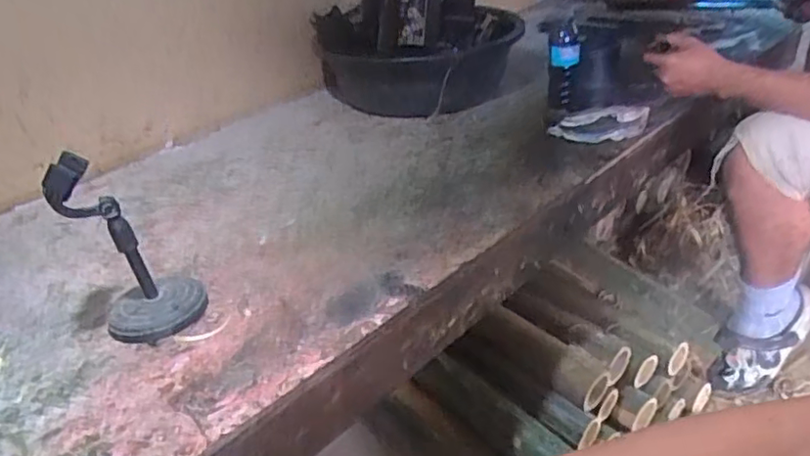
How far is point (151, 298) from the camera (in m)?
0.604
